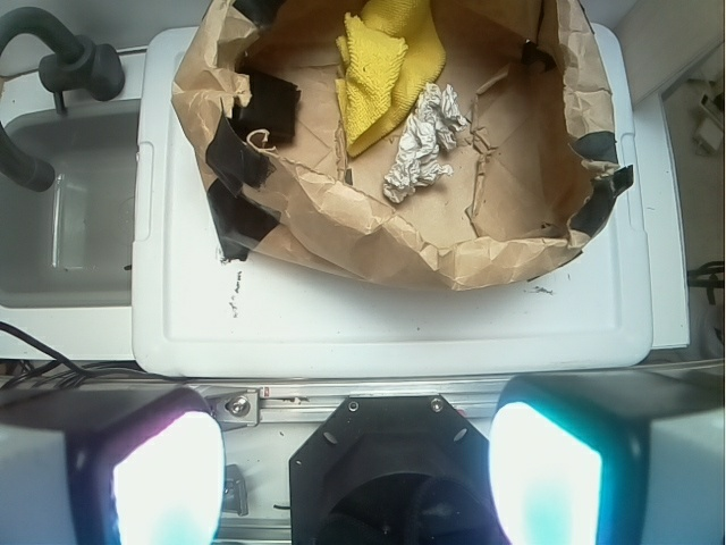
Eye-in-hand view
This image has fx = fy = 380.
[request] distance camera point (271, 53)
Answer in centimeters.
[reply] 30.2
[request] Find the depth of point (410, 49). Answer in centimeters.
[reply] 28.1
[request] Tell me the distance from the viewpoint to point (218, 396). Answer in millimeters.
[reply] 285
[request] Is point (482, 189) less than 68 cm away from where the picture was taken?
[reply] yes
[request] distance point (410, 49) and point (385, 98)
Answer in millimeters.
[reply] 56
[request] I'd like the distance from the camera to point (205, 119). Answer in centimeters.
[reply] 18.9
